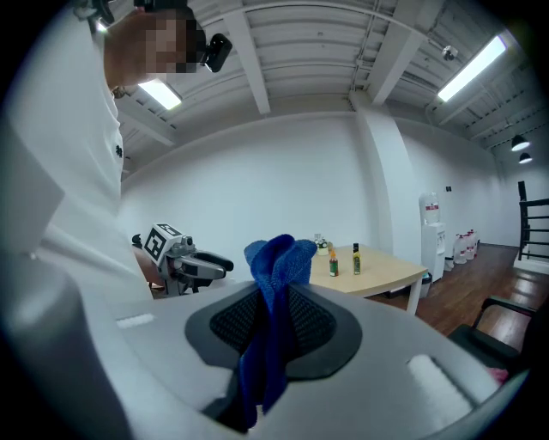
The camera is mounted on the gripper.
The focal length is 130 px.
### How far from the camera would you say the surface at (366, 111) is?
1.27 meters

### I need to know: is the surface at (292, 170) over 4 meters from the camera?
no

### The surface at (177, 199) is how far from the camera?
1.81 meters

### Which is farther from the spot the photo was taken from, the surface at (393, 241) or the surface at (193, 171)?
the surface at (193, 171)

### What's the depth to the surface at (181, 238)?
0.24 meters

### Please tell me the depth of the surface at (328, 186) as seen from the camera.
1.56 meters

### What is the true 3D distance from the surface at (181, 238) to the surface at (366, 111)?
2.34 meters

